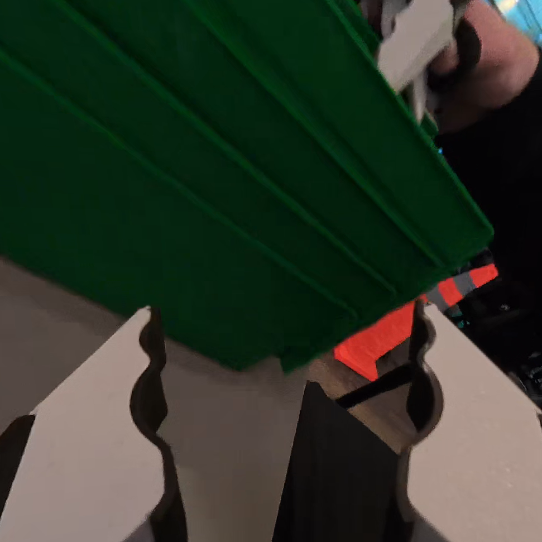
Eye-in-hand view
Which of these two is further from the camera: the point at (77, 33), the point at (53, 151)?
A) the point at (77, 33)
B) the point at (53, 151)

B

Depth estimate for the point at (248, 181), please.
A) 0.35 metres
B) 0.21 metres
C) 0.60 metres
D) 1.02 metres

B

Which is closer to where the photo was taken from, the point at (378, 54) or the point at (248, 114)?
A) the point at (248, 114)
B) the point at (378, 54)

A

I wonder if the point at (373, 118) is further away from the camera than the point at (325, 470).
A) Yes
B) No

B

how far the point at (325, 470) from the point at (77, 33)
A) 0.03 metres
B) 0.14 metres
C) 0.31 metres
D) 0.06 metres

C

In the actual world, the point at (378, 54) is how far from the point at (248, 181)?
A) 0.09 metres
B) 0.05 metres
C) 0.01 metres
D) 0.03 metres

A

